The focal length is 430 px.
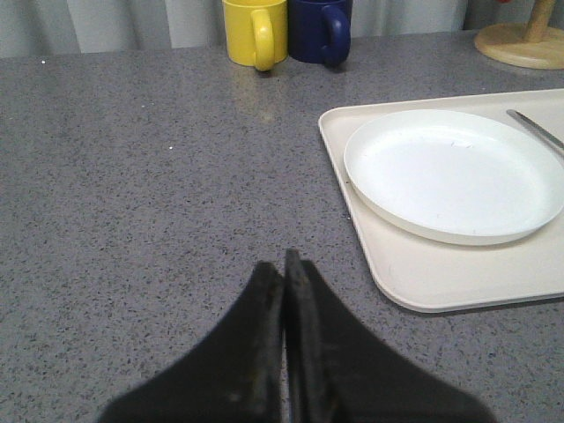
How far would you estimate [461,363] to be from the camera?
0.849 ft

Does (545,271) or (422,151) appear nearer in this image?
(545,271)

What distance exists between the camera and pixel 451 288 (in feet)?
0.984

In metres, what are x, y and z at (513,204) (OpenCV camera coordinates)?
(0.193, 0.010, 0.364)

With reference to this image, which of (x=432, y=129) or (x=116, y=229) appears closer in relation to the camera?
(x=116, y=229)

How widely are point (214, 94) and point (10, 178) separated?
0.785 ft

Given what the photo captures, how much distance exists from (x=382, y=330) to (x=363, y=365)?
0.729 feet

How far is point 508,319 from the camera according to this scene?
11.08 inches

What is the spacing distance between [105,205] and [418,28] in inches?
21.50

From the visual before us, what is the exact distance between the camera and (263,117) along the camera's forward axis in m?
0.491

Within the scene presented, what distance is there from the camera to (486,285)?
30.1 centimetres

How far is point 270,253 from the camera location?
329 millimetres

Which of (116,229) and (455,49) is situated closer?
(116,229)

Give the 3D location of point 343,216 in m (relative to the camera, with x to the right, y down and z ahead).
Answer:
(0.050, 0.020, 0.360)

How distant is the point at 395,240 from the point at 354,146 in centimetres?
11.7

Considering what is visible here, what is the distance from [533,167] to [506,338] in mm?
189

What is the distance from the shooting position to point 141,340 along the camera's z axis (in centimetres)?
27.4

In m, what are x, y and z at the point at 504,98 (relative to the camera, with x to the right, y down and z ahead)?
(0.255, -0.108, 0.501)

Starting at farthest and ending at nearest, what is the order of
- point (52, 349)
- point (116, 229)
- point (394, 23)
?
point (394, 23)
point (116, 229)
point (52, 349)

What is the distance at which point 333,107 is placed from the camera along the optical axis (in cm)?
50.6

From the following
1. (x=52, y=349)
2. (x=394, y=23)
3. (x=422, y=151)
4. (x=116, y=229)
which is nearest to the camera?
(x=52, y=349)

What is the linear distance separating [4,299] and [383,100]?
1.387ft

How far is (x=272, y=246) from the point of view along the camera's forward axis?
33.4 cm
